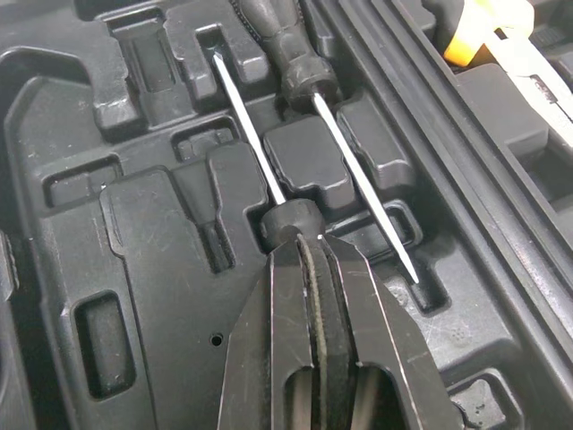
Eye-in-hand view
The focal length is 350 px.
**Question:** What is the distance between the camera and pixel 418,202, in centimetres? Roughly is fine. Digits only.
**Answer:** 12

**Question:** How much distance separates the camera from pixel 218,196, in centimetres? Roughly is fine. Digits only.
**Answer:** 12

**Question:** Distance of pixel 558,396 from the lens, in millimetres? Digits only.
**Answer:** 91

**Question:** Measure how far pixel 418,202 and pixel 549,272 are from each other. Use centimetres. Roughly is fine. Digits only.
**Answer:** 4

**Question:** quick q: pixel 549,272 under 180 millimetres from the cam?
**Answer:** Yes

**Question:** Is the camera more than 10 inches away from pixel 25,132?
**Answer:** No

